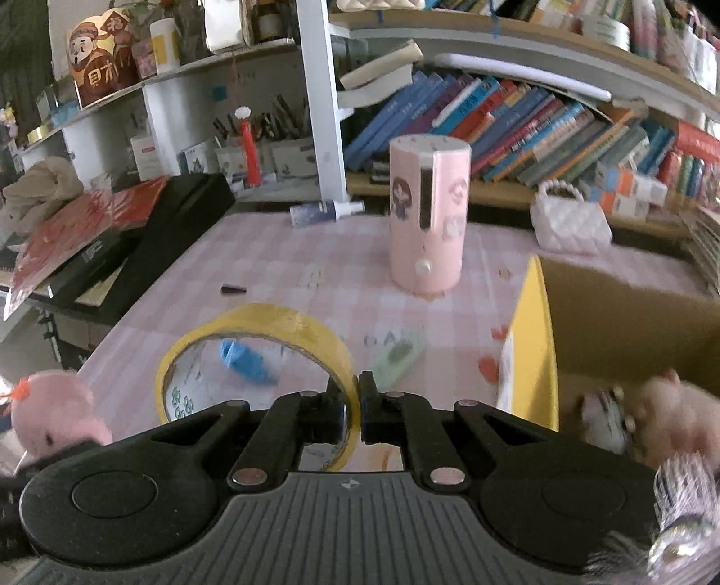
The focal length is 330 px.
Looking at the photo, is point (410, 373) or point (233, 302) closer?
point (410, 373)

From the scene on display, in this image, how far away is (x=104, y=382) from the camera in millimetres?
301

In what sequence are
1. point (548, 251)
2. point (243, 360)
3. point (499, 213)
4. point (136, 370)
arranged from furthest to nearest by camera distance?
point (499, 213) > point (548, 251) > point (136, 370) > point (243, 360)

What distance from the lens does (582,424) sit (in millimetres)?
198

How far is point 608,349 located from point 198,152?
85.4 cm

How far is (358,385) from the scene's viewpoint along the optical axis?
0.116m

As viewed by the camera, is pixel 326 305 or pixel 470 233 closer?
pixel 326 305

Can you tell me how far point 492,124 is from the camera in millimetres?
470

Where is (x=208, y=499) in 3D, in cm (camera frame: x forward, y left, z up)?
(4.6, 2.4, -3.4)

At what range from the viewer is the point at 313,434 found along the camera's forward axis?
3.61 inches

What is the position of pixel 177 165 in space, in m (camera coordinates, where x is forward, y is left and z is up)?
(0.681, 0.406, 0.318)

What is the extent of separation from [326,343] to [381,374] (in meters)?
0.167

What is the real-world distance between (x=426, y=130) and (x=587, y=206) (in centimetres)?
29.4

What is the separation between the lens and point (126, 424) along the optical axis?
0.260 m

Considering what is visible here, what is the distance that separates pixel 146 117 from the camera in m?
0.801

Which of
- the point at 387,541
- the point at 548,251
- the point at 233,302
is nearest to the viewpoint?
the point at 387,541

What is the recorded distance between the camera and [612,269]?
38.6 centimetres

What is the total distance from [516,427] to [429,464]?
0.094 ft

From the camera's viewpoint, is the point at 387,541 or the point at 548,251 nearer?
the point at 387,541

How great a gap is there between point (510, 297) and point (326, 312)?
0.700ft

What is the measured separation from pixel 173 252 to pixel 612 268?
68.3cm

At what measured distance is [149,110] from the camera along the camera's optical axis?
0.556 m

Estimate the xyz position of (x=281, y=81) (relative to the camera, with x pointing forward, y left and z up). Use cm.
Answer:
(67.5, 16.2, 52.4)
